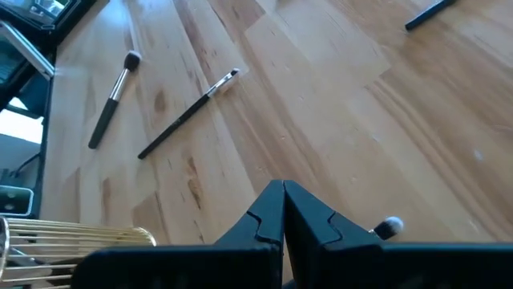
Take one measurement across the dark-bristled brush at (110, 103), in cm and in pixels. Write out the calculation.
Physical span ≈ 14.1 cm
Opposite edges: (89, 147), (136, 52)
Span in the image = √((136 - 89)² + (147 - 52)²) = 106 px
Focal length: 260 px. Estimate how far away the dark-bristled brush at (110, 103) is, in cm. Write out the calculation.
Distance from the camera = focal length × physical span / span in the image = 260 × 14.1 / 106 = 34.6 cm
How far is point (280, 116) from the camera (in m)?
0.204
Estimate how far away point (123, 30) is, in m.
0.431
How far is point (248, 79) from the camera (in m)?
0.237
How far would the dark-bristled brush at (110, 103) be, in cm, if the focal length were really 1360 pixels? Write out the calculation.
Distance from the camera = focal length × physical span / span in the image = 1360 × 14.1 / 106 = 180.9 cm
